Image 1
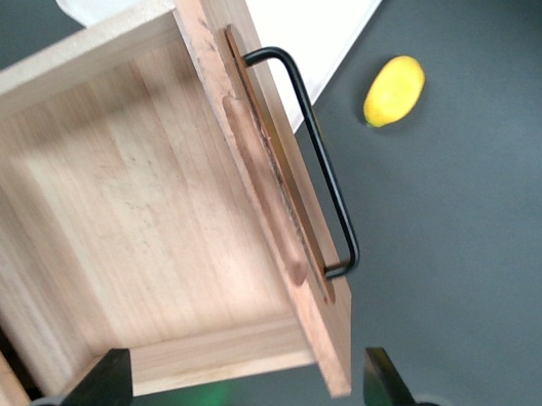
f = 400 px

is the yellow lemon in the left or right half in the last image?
right

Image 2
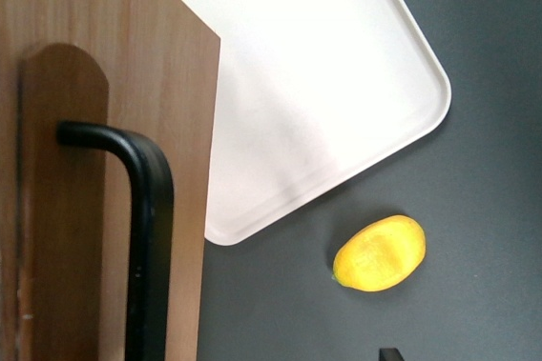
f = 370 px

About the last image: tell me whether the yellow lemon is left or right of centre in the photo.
right

